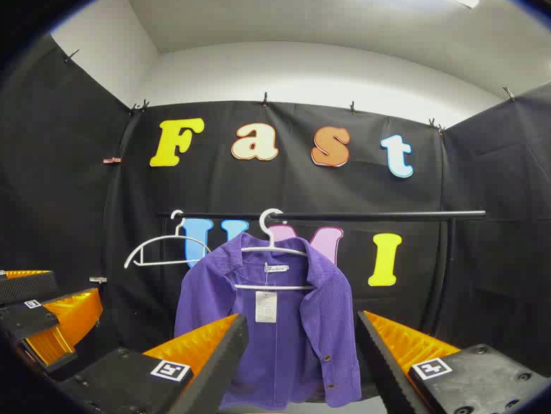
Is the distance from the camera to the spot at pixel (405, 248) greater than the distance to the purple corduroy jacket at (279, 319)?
Yes
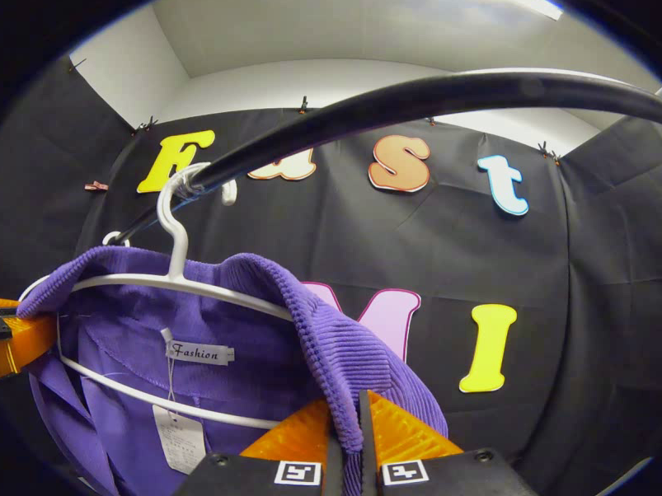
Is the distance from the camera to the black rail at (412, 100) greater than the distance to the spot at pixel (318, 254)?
No
